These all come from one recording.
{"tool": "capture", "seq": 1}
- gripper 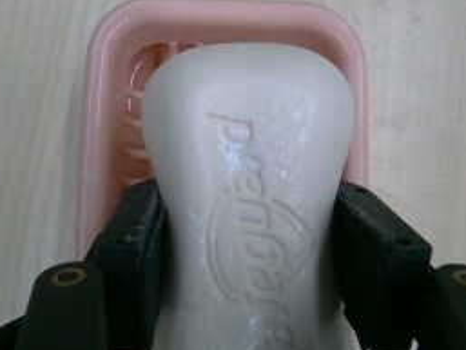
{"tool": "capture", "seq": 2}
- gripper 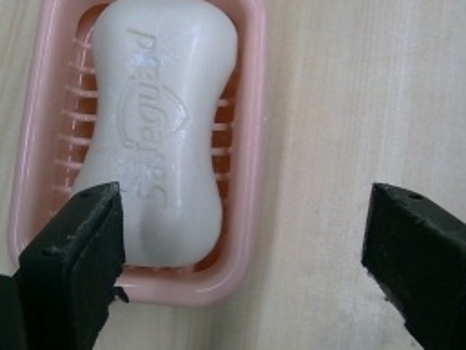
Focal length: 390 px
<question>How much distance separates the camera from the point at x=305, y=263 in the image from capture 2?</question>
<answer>16.3 cm</answer>
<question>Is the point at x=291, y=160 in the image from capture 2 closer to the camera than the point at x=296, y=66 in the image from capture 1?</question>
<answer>No</answer>
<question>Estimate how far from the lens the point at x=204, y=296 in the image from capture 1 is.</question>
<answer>7.2 cm</answer>
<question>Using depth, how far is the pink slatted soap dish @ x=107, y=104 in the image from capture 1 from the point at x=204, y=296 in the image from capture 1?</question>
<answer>7.3 cm</answer>
